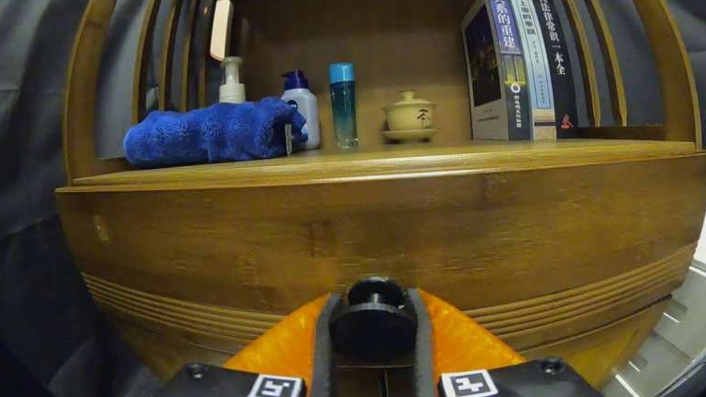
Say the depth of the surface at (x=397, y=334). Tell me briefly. 11.3 cm or so.
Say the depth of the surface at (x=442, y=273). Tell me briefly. 16.3 cm or so.
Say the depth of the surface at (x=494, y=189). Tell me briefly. 15.0 cm or so.
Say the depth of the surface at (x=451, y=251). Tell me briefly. 16.0 cm or so.
